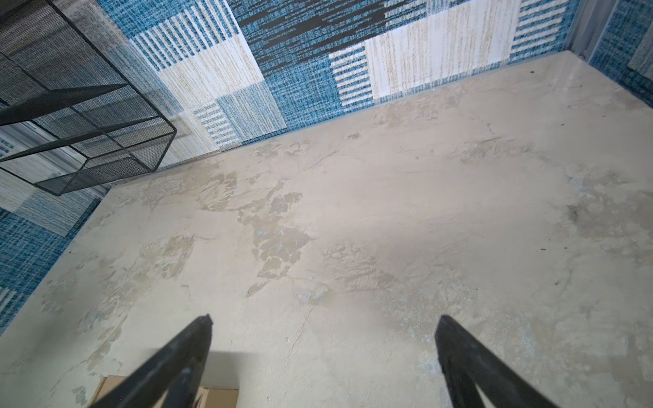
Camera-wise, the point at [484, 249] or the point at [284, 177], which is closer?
The point at [484, 249].
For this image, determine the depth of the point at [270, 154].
19.8 inches.
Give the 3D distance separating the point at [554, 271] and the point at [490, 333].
3.5 inches.
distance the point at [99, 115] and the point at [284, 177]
19.2 inches.
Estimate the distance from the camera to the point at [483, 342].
8.3 inches.
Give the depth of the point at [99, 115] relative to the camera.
21.4 inches.
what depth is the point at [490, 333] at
8.4 inches.
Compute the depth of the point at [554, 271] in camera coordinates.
8.8 inches.
